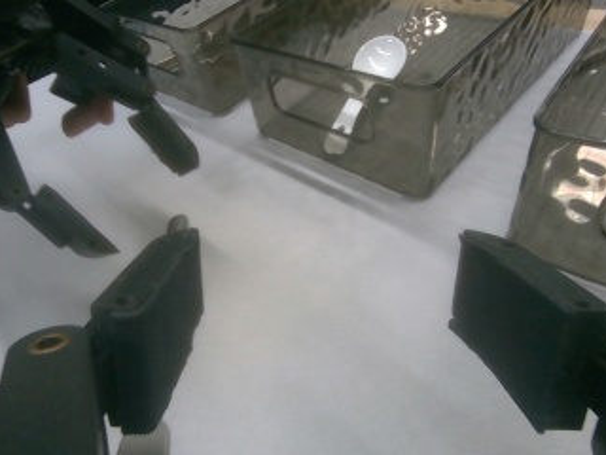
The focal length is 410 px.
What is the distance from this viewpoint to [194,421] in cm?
18.2

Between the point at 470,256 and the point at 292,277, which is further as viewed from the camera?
the point at 292,277

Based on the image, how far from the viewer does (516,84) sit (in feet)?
0.935

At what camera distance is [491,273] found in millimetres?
86

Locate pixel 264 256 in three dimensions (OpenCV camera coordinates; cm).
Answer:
(-2.3, 1.7, 24.2)

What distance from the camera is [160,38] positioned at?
0.335m

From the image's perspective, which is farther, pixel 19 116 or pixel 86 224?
pixel 19 116

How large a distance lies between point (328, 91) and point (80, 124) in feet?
0.468

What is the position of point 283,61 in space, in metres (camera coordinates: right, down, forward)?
(-0.012, -0.101, 0.251)

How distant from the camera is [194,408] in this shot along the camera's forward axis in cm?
18.7

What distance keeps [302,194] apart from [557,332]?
0.214 metres

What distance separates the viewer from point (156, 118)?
0.701ft

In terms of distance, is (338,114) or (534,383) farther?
(338,114)

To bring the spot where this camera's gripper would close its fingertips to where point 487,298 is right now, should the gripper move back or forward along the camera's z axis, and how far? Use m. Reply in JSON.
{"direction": "back", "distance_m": 0.025}

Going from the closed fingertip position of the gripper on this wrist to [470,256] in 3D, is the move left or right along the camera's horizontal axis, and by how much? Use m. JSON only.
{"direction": "right", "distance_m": 0.032}

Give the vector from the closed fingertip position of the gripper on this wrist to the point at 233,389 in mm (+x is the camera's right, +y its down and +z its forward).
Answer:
(-38, 69, 77)

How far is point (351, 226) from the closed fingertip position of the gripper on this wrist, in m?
0.137

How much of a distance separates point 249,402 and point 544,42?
0.306m

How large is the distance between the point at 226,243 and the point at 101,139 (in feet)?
0.637

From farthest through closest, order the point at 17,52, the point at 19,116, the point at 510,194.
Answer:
1. the point at 510,194
2. the point at 19,116
3. the point at 17,52

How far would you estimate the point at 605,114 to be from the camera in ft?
0.918

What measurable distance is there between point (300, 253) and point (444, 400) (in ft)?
0.351

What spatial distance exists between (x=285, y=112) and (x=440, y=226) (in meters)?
0.129

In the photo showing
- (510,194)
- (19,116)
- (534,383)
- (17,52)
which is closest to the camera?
(534,383)

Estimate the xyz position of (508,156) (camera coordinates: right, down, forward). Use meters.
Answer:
(0.132, -0.046, 0.268)

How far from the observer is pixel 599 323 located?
6.7 centimetres

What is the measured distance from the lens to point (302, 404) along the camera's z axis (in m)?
0.181
